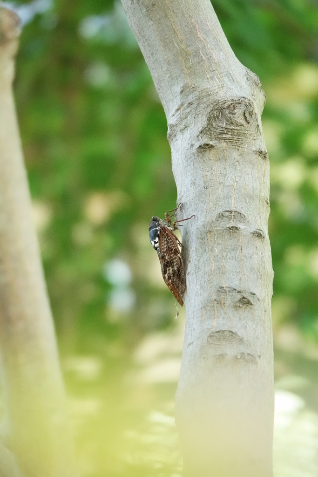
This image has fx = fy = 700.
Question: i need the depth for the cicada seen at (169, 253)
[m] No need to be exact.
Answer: 0.41 m

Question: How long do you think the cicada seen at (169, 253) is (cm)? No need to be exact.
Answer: 6 cm

